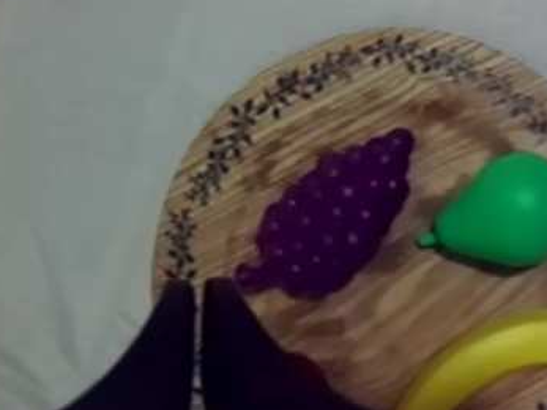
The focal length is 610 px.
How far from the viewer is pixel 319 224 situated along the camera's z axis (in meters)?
0.359

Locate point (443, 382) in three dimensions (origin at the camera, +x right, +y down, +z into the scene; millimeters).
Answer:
(102, 104, 340)

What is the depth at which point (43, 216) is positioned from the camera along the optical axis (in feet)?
1.544

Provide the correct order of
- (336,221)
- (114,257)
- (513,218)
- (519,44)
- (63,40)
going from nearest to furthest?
(513,218) < (336,221) < (519,44) < (114,257) < (63,40)

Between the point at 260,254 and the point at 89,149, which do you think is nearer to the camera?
the point at 260,254

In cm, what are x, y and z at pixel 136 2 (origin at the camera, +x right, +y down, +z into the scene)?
(-11.2, -16.9, 47.9)

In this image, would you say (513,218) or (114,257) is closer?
(513,218)

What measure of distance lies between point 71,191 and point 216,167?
128 mm

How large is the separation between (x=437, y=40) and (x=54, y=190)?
31.7cm

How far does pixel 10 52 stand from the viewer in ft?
1.667

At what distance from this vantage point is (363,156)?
0.365 m

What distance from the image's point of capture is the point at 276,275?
1.229 feet

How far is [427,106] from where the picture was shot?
15.66 inches

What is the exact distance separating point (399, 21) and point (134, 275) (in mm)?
268

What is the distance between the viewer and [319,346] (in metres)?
0.398

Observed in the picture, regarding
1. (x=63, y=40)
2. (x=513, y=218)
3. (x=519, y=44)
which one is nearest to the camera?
(x=513, y=218)

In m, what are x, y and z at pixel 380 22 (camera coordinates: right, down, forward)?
(0.080, -0.129, 0.422)

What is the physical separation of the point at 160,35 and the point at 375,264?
245 millimetres

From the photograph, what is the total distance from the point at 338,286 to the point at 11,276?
0.889ft

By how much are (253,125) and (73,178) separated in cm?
15.6

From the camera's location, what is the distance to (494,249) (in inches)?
13.26

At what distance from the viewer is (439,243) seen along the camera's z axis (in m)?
0.380
